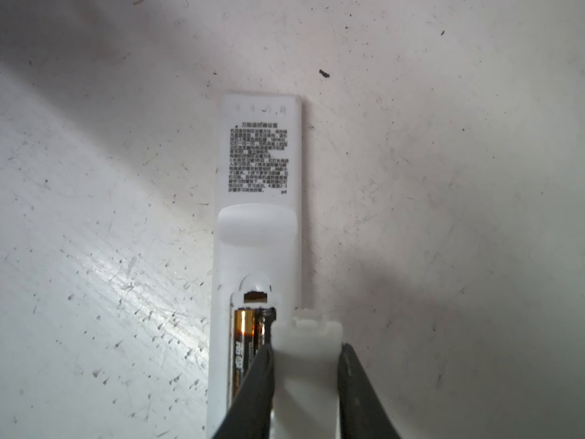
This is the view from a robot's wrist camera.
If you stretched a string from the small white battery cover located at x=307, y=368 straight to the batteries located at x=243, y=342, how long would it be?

5.2 cm

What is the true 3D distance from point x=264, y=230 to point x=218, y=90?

9.1 cm

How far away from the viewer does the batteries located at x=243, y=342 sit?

12.7 cm

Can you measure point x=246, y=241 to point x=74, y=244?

10.0 cm

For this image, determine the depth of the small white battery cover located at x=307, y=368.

8.6 cm

